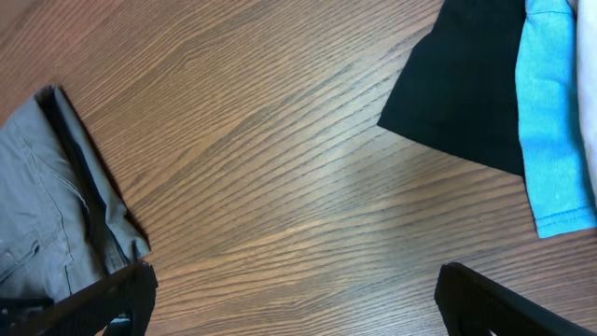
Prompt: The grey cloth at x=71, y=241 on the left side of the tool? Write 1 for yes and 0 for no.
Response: 1

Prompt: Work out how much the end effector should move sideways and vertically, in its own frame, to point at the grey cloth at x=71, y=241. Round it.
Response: 30 cm to the left, 19 cm down

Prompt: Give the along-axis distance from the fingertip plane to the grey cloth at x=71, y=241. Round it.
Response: 25 cm

